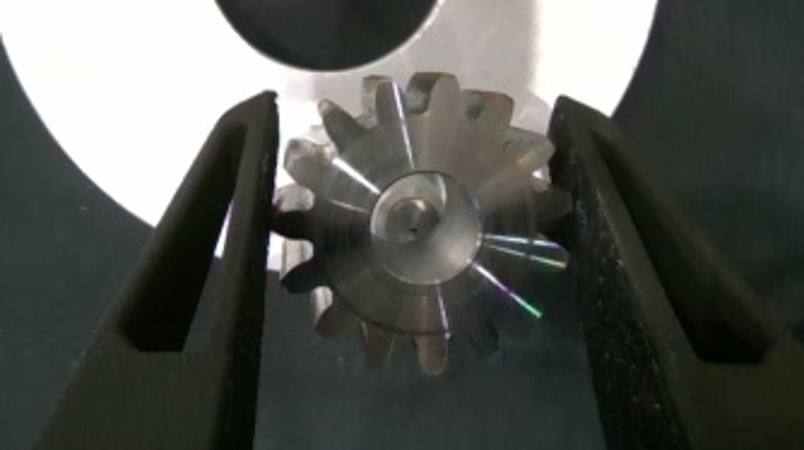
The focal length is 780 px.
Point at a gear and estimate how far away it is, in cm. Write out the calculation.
Position in the image: (420, 203)
Edges: (411, 339), (434, 75)
Size in pixels = sqrt((434 - 411)^2 + (339 - 75)^2) = 265 px
Real size ≈ 3.7 cm
Depth = focal length * real size / size in pixels = 780 * 3.7 / 265 = 10.9 cm
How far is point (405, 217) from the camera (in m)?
0.11
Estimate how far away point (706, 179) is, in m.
0.17
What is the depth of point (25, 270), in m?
0.17
